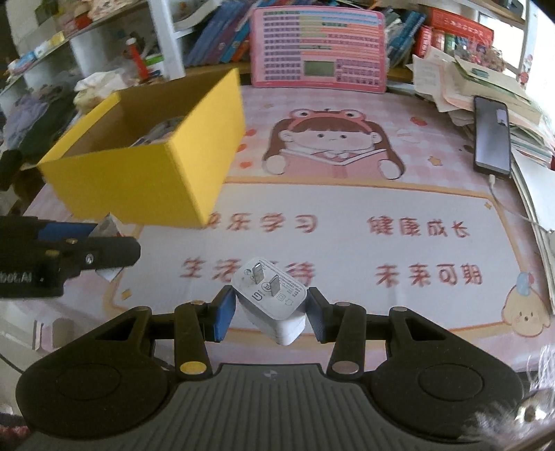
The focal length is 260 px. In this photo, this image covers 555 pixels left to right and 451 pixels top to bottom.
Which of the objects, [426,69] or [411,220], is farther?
[426,69]

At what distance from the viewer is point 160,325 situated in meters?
0.08

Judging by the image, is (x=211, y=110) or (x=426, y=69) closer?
(x=211, y=110)

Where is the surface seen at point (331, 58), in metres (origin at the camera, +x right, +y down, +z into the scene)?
(0.142, -0.396, 0.486)

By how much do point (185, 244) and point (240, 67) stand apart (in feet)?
1.73

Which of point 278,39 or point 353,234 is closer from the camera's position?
point 353,234

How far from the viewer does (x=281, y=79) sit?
20.92 inches

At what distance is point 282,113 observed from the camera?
453mm

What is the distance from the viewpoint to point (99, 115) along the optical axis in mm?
339

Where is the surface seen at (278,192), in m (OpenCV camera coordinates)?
(0.011, -0.047, 0.319)

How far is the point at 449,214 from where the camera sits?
10.79 inches

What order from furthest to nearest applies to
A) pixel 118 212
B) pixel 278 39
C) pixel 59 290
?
pixel 278 39
pixel 118 212
pixel 59 290

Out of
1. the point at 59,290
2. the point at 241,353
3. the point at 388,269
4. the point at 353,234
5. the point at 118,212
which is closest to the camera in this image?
the point at 59,290

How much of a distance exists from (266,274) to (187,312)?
2.18 inches

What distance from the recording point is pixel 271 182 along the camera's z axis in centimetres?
33.1

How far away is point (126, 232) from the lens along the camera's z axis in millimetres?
300

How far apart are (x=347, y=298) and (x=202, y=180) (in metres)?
0.19

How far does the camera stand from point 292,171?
34.2cm

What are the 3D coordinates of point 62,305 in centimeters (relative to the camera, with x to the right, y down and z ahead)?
(-26.2, 9.5, 23.9)

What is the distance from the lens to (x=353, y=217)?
28.5 cm

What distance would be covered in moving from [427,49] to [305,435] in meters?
0.77

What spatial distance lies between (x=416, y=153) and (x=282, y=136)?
8.75 inches

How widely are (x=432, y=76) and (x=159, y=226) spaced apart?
588 mm
